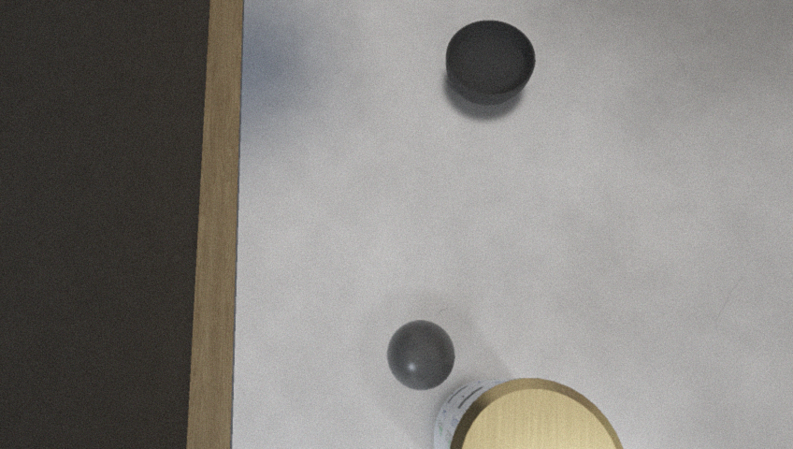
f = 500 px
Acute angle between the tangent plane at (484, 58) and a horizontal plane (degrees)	0
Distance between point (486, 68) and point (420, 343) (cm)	20.9
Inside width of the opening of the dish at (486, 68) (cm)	6.0
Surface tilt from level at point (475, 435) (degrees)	0
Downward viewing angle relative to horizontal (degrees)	72
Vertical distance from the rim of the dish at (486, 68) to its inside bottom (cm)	1.3
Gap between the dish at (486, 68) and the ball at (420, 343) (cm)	16.0
